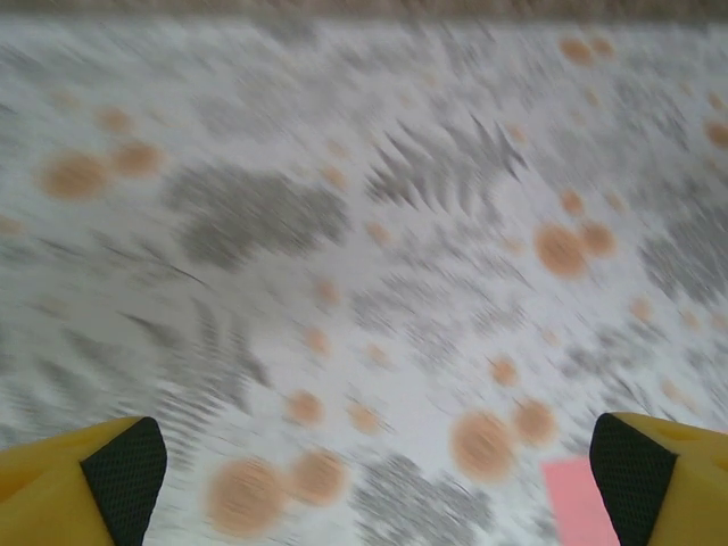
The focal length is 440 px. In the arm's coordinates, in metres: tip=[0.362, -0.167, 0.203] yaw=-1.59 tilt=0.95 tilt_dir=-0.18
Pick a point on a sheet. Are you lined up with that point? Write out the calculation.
Sheet: pixel (580, 501)
Going straight down, the gripper lands at: (304, 480)
Offset right in the picture ≈ 0.176 m
Offset up in the picture ≈ -0.013 m
Picture right, in the arm's axes = (cos(yaw), sin(yaw)) = (cos(-1.59), sin(-1.59)) = (-0.019, -1.000)
Picture up, in the arm's axes = (-sin(yaw), cos(yaw)) = (1.000, -0.019)
Move = offset right × picture right + offset up × picture up = 0.176 × (-0.019, -1.000) + (-0.013) × (1.000, -0.019) = (-0.016, -0.176) m
Target = tip + move = (0.362, -0.167) + (-0.016, -0.176) = (0.346, -0.343) m
Length of the move = √((-0.016)² + (-0.176)²) = 0.177 m
Lined up (within 0.02 m)? 0.177 ≥ 0.02, so no
